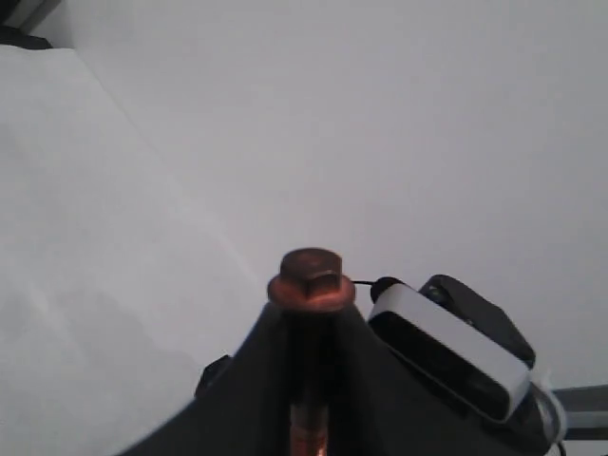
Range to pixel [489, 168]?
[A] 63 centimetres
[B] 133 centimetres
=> A
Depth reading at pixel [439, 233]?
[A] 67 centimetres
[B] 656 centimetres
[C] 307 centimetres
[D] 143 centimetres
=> A
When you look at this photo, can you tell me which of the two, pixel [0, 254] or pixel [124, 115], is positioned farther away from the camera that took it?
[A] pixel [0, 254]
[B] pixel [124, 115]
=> B
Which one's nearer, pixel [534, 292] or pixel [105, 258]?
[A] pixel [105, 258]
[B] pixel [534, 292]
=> A
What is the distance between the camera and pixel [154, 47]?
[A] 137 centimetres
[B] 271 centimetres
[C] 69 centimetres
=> C
